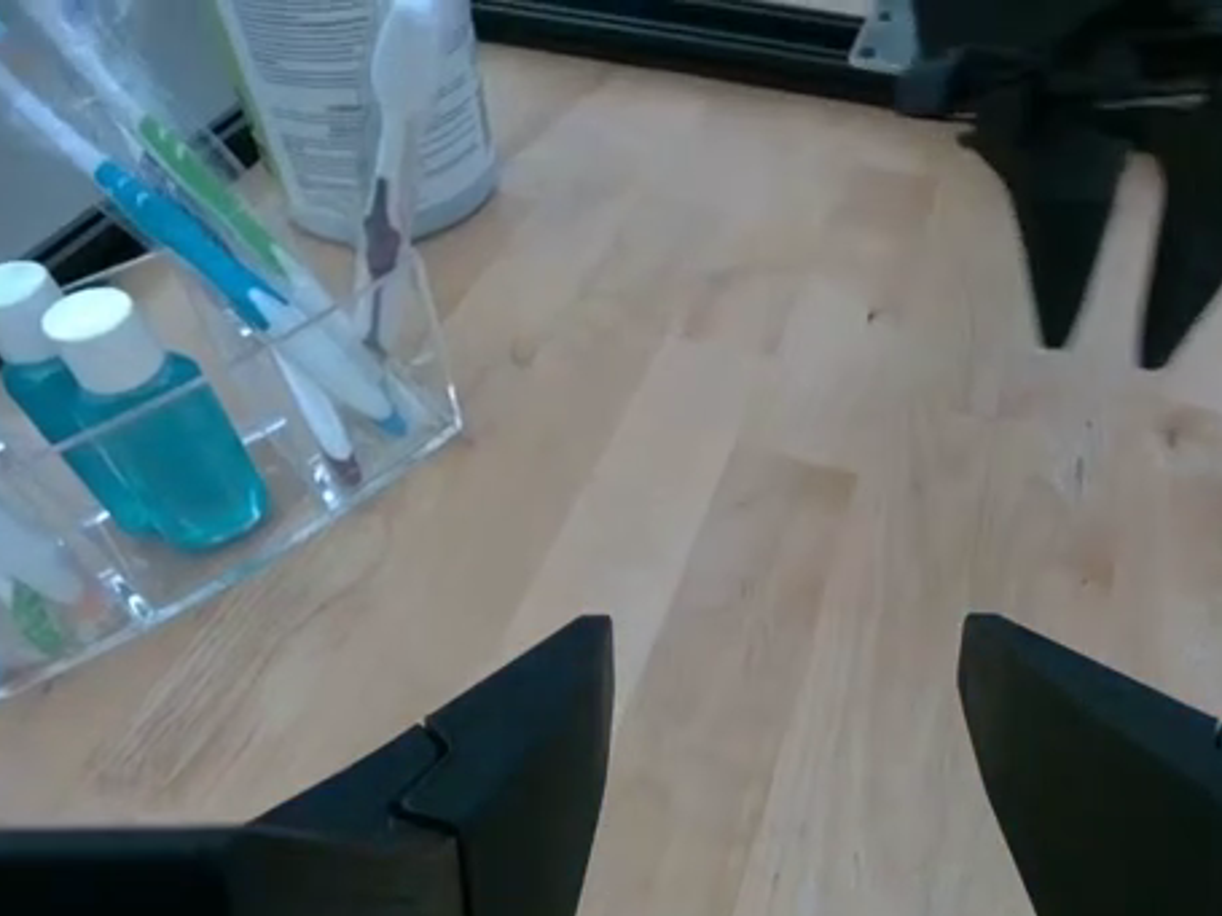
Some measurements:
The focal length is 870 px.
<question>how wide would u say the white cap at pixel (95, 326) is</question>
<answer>About 2.1 centimeters.</answer>
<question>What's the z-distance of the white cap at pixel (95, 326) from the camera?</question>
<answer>About 22.6 centimeters.</answer>
